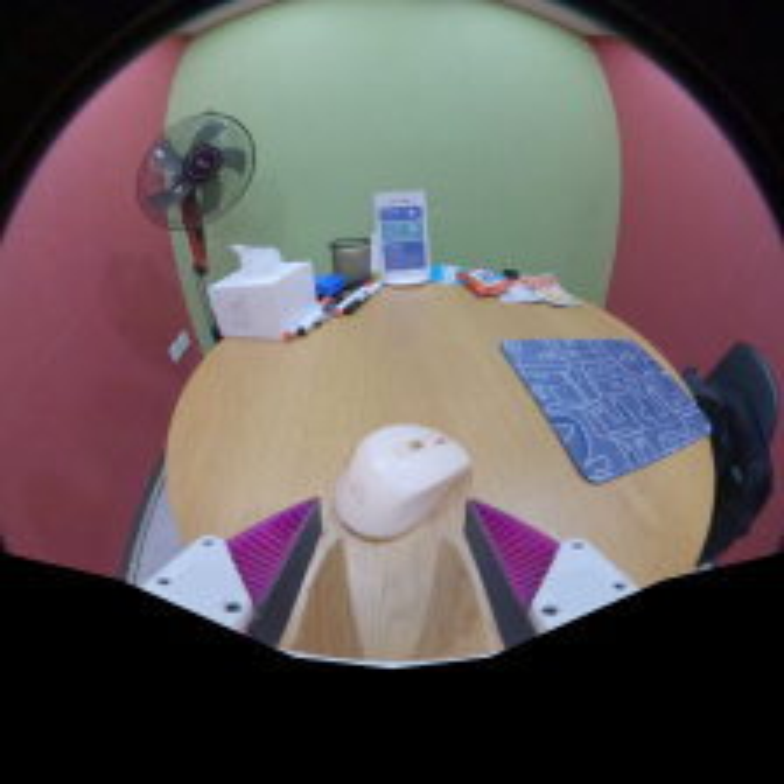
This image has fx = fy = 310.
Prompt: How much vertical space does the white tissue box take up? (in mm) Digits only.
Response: 96

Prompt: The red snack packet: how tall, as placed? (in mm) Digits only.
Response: 31

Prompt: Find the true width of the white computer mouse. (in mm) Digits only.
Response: 66

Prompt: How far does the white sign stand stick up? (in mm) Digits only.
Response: 182

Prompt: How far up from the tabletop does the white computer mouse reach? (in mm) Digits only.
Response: 43

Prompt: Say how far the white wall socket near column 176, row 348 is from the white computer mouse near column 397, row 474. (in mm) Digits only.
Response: 1587

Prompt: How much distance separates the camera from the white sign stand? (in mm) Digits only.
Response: 569

